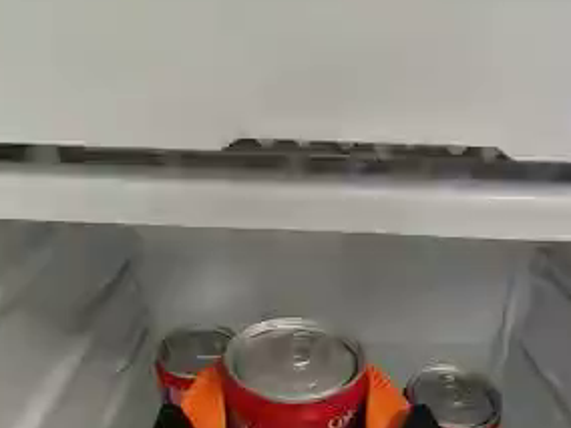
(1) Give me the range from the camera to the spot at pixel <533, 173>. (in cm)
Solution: That's 15.7 cm.
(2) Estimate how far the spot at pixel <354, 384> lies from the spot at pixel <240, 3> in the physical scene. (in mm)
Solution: Around 107 mm.
